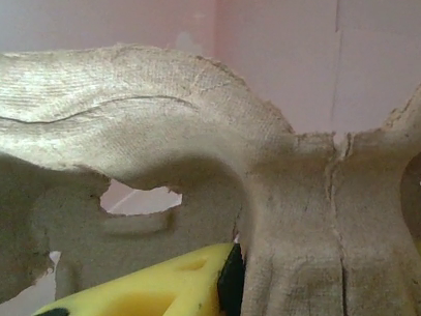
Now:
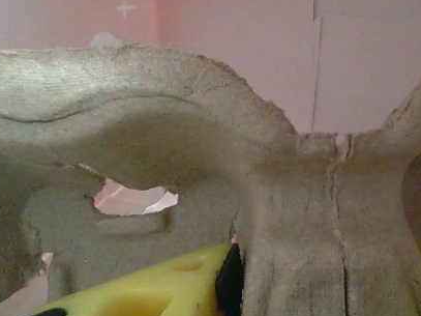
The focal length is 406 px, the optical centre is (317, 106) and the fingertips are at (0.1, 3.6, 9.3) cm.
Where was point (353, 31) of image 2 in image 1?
[367, 40]
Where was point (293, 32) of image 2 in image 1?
[319, 42]
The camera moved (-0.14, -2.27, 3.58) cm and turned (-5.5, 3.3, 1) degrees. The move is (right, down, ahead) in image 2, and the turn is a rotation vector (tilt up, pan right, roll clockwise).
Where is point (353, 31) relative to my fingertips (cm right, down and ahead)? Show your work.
Match in image 1: (367, 40)
Lens distortion: small
Corrected for the turn = (367, 40) rotated by (5.5, -3.3, -1) degrees = (343, -1)
Disparity in y = -1 − 31 = -32 px
Pixels from centre = -1 − 106 = -107 px
Depth = (focal length × move down − pixels from centre × move ahead) / disparity = (406 × (-2.27) − (-107) × 3.58) / (-32) = (-921.62 − (-383.06)) / (-32) = -538.56 / (-32) = 16.8 cm
Right of the camera = (x − centre x) × depth / focal length = (353 − 317) × 16.8 / 406 = 1.5 cm
Down from the camera = (y − centre y) × depth / focal length = (31 − 106) × 16.8 / 406 = -3.1 cm
Offset = (right, down, depth) − fingertips = (1.5, -3.1, 16.8) − (0.1, 3.6, 9.3) = (1.4, -6.7, 7.5) cm
Would the fingertips close on that exact spot? no
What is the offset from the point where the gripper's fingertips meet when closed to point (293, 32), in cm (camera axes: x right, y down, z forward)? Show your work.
Match in image 1: (319, 42)
Lens distortion: small
Corrected for the turn = (319, 42) rotated by (5.5, -3.3, -1) degrees = (294, 1)
Disparity in y = 1 − 32 = -31 px
Pixels from centre = 1 − 106 = -105 px
Depth = (focal length × move down − pixels from centre × move ahead) / disparity = (406 × (-2.27) − (-105) × 3.58) / (-31) = (-921.62 − (-375.9)) / (-31) = -545.72 / (-31) = 17.6 cm
Right of the camera = (x − centre x) × depth / focal length = (293 − 317) × 17.6 / 406 = -1.0 cm
Down from the camera = (y − centre y) × depth / focal length = (32 − 106) × 17.6 / 406 = -3.2 cm
Offset = (right, down, depth) − fingertips = (-1.0, -3.2, 17.6) − (0.1, 3.6, 9.3) = (-1.1, -6.8, 8.3) cm
Would the fingertips close on that exact spot? no
